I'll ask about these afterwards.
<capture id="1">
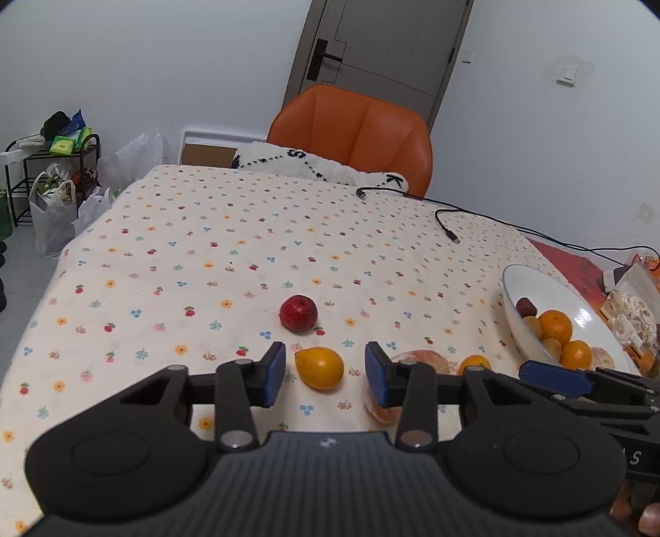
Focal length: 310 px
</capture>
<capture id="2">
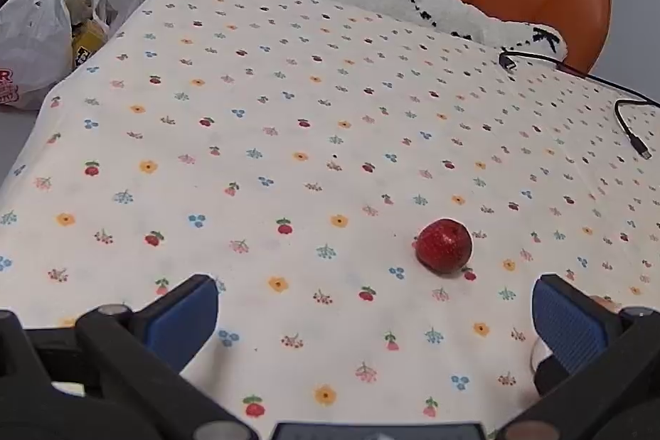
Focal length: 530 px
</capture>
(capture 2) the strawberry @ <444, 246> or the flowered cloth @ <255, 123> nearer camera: the strawberry
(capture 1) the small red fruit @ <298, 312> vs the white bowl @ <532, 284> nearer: the small red fruit
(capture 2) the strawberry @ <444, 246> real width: 0.026 m
